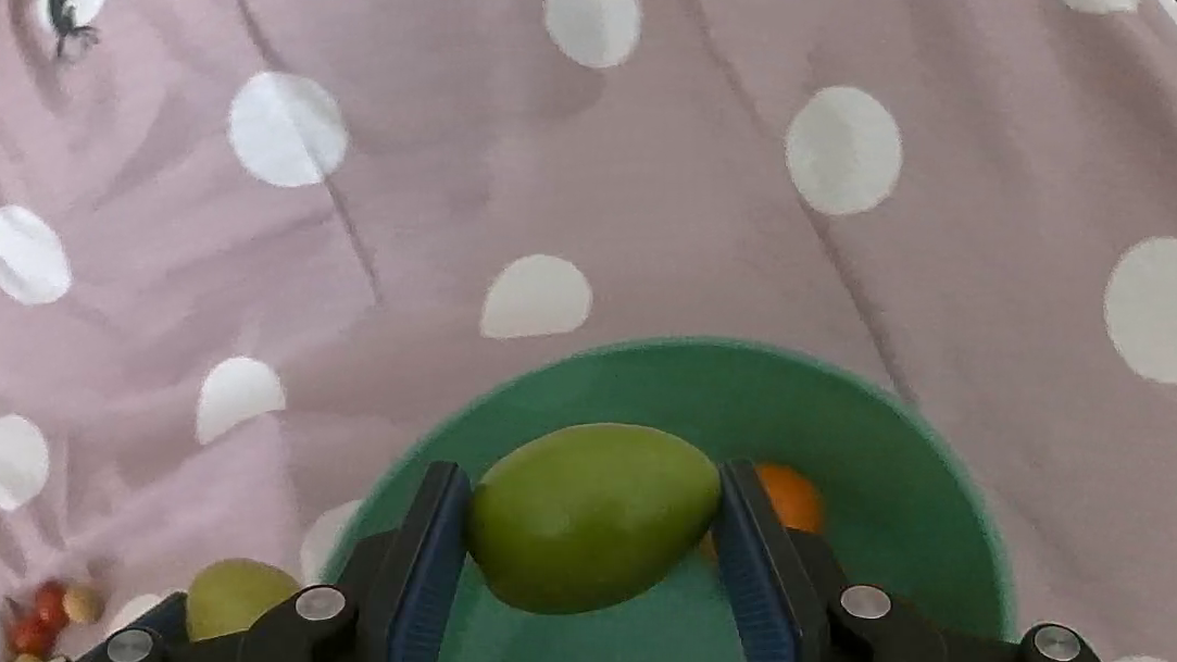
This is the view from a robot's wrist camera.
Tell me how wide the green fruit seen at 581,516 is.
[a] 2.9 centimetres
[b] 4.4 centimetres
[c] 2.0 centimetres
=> [b] 4.4 centimetres
